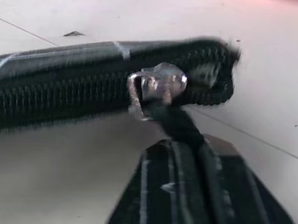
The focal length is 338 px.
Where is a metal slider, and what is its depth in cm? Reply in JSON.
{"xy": [155, 87], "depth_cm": 8.5}
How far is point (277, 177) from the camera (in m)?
0.14
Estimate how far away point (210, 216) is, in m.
0.06
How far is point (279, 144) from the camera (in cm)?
15.6
